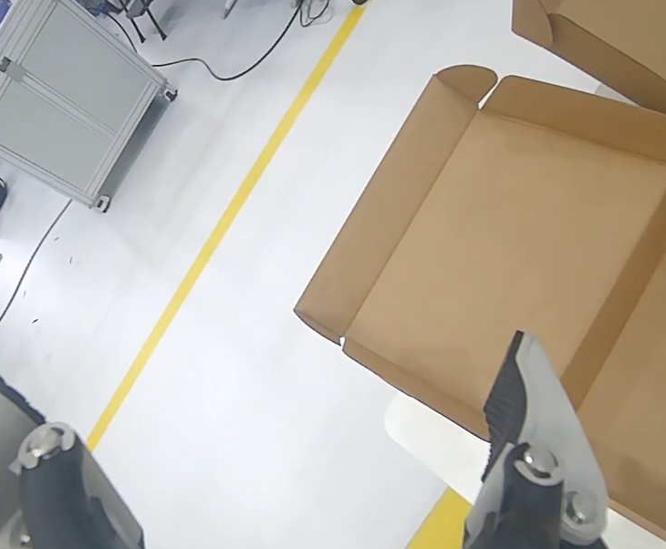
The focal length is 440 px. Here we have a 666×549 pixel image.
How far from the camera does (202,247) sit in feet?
6.005

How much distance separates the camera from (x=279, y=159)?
1.802m

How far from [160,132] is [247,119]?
0.738m

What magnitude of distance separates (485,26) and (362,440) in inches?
52.91

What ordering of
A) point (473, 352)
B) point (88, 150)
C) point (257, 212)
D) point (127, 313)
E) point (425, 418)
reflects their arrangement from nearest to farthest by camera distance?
1. point (473, 352)
2. point (425, 418)
3. point (257, 212)
4. point (127, 313)
5. point (88, 150)

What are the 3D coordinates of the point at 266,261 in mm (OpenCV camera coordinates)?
(-244, -48, 1604)

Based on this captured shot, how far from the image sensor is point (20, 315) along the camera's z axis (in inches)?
98.50

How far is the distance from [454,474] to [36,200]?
11.622 feet

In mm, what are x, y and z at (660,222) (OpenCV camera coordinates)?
(312, -49, 438)

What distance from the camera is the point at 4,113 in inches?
77.28

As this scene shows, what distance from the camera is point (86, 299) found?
7.101 feet

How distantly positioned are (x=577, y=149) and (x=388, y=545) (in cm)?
94.1

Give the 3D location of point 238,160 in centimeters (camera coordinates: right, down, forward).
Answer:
(-41.9, -50.5, 195.0)

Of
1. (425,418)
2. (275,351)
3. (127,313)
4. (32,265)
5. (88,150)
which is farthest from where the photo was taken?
(32,265)

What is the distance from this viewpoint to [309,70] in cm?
192.0

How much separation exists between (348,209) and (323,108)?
21.04 inches

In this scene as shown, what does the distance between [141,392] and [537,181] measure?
65.70 inches

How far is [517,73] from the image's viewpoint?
52.89 inches

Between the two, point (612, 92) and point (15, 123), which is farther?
point (15, 123)

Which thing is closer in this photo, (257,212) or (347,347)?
(347,347)

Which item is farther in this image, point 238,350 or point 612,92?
point 238,350

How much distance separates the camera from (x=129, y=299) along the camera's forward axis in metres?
1.967

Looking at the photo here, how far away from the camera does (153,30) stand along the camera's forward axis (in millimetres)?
3048
